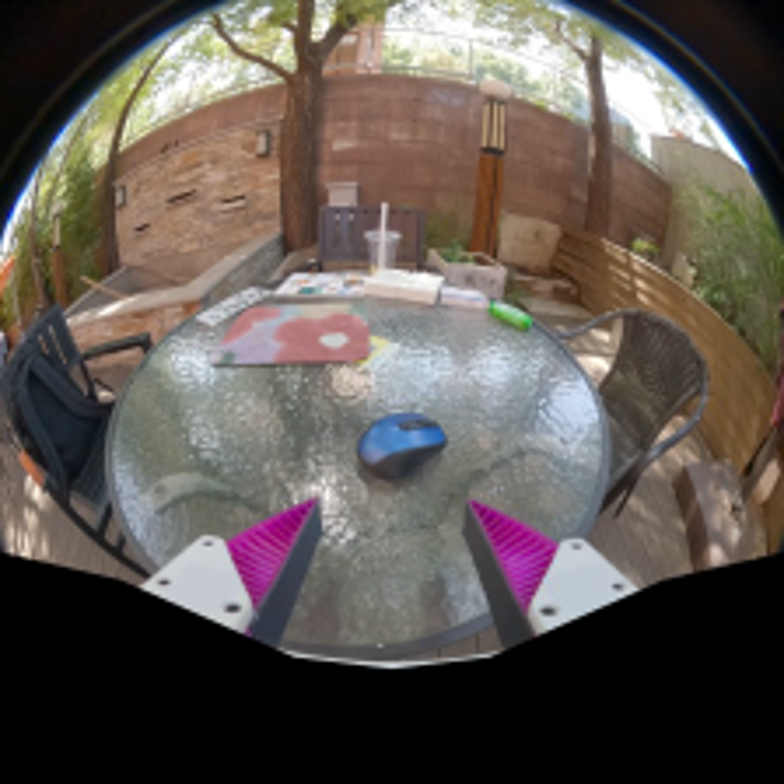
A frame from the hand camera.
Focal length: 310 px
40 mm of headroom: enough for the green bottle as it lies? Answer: Yes.
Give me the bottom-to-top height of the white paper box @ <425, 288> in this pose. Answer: 35 mm.
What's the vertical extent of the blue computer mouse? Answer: 31 mm.
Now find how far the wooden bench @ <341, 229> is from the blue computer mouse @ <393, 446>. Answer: 1238 mm.
